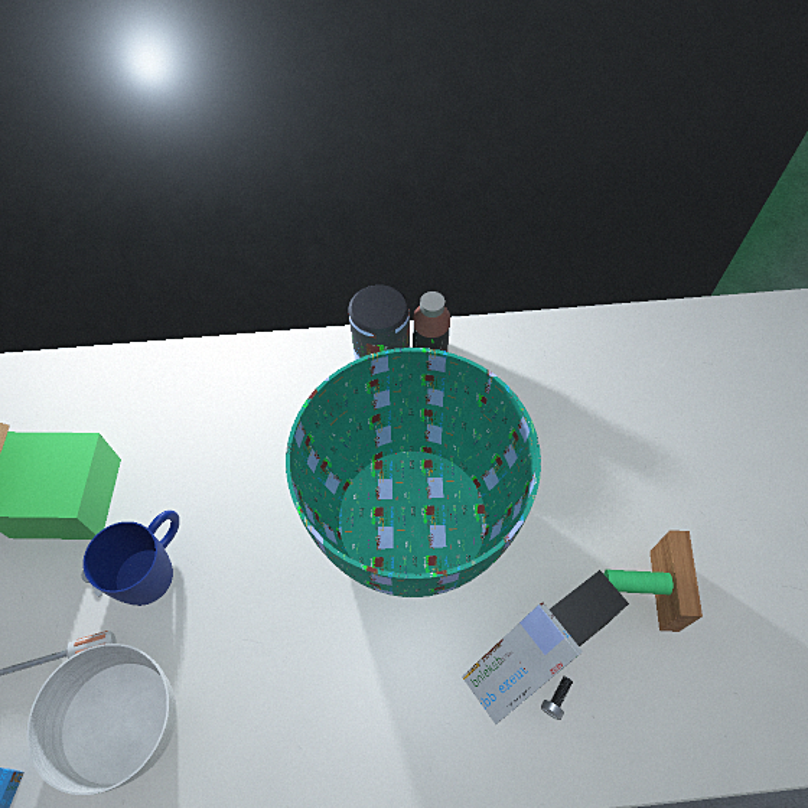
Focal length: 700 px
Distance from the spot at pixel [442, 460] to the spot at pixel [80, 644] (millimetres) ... 444mm
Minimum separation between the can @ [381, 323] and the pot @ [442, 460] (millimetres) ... 77mm
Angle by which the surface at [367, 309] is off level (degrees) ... 0 degrees
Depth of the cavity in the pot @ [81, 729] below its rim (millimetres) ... 54mm
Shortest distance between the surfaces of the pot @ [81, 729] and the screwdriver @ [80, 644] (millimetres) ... 11mm
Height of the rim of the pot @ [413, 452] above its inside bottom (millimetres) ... 171mm
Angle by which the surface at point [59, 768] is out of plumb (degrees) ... 10 degrees
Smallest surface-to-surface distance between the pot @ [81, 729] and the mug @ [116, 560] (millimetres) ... 46mm
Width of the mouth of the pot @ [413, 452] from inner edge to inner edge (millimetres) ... 236mm
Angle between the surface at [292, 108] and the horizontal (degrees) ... 90 degrees
